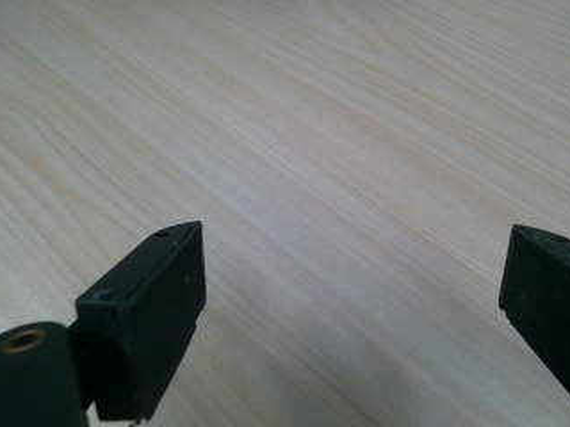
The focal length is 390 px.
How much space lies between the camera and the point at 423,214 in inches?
6.44

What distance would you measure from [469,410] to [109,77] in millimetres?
209

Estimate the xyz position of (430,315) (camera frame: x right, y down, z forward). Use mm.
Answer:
(54, 38, 140)

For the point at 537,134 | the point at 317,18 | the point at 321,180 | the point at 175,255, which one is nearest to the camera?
the point at 175,255

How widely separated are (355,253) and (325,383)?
0.163ft

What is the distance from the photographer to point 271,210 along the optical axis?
0.526ft

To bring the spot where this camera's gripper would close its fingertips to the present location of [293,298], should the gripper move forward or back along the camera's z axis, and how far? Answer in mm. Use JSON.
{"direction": "forward", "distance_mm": 31}

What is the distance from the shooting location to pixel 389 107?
196 millimetres

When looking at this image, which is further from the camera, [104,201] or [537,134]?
[537,134]

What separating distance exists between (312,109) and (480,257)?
104mm

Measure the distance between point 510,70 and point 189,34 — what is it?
187 mm

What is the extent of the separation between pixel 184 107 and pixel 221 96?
0.019m

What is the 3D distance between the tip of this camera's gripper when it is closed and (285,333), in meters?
0.046

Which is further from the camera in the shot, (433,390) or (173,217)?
(173,217)

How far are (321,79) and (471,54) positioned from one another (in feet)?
0.326

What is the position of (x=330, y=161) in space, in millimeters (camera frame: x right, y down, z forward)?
(21, -24, 176)

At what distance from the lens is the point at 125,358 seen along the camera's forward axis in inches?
2.69

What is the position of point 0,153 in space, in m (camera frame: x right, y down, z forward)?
(-0.116, -0.025, 0.168)

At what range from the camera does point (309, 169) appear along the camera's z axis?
17.2 centimetres

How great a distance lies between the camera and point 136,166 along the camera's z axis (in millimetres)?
168

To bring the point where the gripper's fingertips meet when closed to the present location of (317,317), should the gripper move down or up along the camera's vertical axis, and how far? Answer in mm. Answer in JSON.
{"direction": "down", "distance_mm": 31}

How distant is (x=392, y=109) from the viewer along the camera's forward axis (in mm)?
196

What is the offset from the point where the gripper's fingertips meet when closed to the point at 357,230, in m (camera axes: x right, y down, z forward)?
(0.012, 0.001, 0.046)

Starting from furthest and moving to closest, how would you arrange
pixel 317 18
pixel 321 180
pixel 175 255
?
pixel 317 18 → pixel 321 180 → pixel 175 255

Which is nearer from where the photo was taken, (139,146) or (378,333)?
(378,333)

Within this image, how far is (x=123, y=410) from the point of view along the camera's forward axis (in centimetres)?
7.2

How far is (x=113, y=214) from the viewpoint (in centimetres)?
15.6
